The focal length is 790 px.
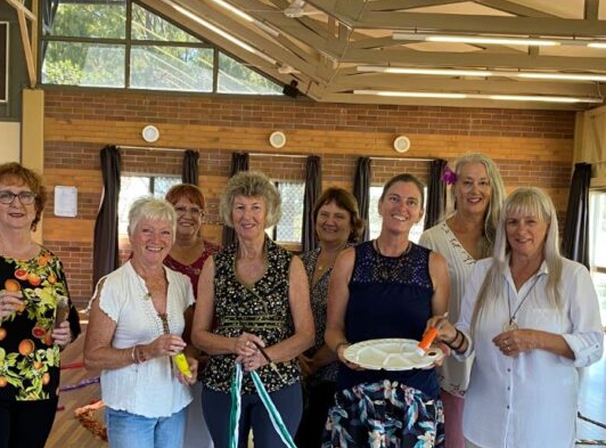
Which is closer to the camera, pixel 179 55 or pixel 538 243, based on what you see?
pixel 538 243

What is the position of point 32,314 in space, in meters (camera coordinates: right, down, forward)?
(-0.89, 0.30, 2.57)

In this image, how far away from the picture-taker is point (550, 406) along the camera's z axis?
103 inches

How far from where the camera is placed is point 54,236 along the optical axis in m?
12.5

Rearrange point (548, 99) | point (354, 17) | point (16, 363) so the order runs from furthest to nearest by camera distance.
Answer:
point (548, 99), point (354, 17), point (16, 363)

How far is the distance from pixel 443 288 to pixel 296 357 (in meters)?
0.57

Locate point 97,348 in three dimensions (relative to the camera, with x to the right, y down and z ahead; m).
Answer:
(-0.67, 0.41, 2.54)

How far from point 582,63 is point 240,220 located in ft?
26.0

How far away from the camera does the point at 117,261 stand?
12.3 meters

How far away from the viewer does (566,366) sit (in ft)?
8.65

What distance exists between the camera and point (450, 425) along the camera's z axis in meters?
3.13

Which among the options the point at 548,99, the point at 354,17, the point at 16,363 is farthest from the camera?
the point at 548,99

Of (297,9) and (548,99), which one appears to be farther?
(548,99)

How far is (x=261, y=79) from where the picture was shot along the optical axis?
12847mm

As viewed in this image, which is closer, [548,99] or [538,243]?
[538,243]

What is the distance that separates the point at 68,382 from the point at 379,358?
556 cm

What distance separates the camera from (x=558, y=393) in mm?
2634

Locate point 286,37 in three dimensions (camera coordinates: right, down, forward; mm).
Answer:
(-224, -2447, 10724)

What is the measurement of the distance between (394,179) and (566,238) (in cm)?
1020

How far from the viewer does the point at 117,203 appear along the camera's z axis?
12.5 metres

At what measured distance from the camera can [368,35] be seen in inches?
406

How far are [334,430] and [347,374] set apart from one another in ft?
0.67

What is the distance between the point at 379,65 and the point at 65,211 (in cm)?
595
